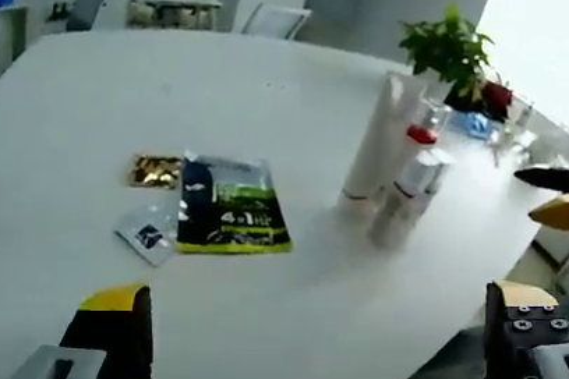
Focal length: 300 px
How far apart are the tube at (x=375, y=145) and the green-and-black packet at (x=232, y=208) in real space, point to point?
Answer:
My estimate is 0.172 m.
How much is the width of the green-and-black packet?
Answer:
My estimate is 0.115 m.
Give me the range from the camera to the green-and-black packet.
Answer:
Roughly 0.319 m.
